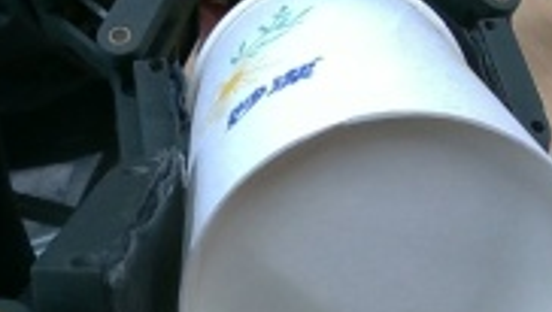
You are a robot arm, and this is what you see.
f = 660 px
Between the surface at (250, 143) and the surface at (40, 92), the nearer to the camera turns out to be the surface at (250, 143).
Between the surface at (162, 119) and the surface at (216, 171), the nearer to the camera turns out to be the surface at (216, 171).
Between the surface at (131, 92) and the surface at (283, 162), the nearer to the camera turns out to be the surface at (283, 162).
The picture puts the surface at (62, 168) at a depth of 1.464m.
